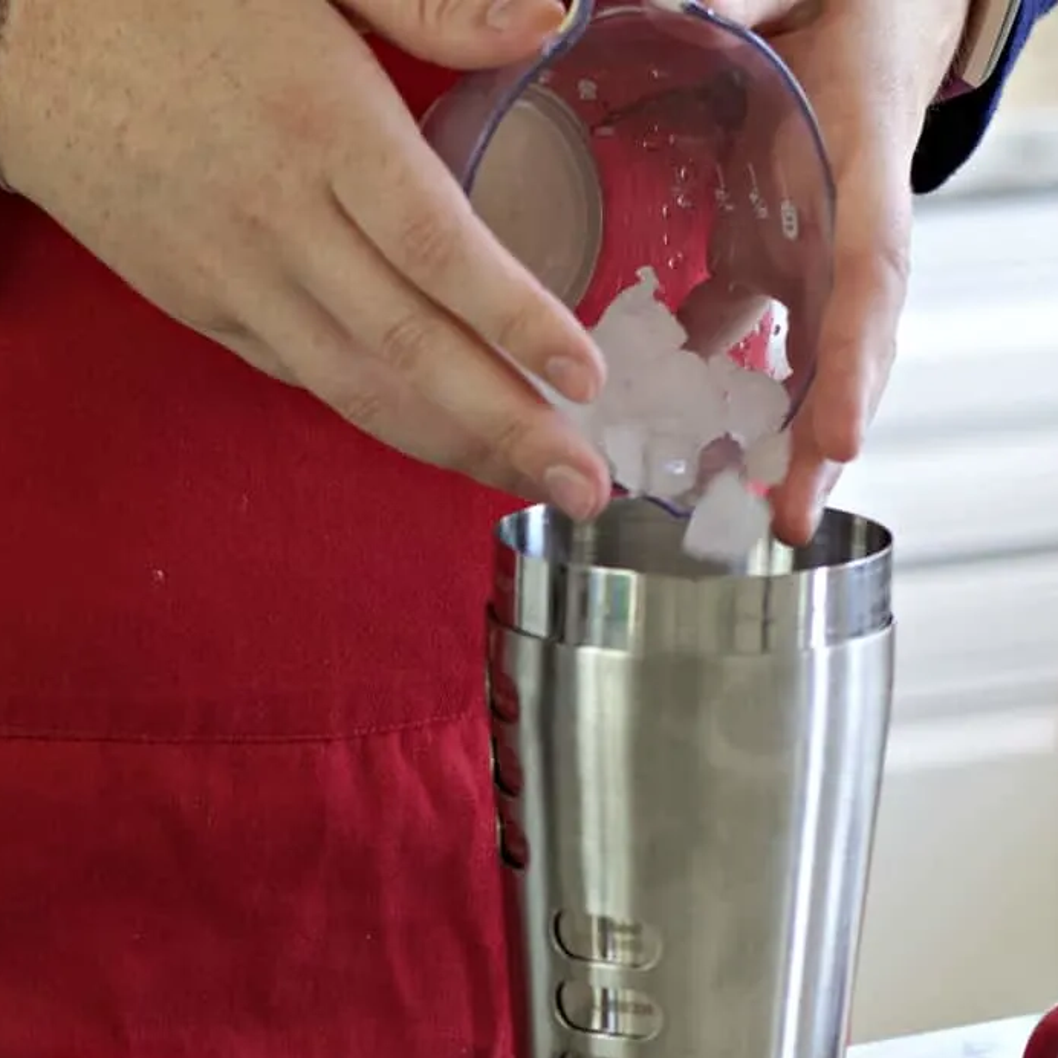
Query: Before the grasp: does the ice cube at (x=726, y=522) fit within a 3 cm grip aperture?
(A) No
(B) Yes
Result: (B) Yes
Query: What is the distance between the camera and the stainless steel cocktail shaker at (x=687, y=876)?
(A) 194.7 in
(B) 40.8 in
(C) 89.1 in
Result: (B) 40.8 in
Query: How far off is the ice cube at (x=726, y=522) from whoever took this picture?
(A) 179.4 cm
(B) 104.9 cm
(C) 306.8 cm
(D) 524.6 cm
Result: (B) 104.9 cm
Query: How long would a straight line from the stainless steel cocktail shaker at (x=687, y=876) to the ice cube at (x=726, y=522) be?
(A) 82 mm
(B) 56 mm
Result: (A) 82 mm
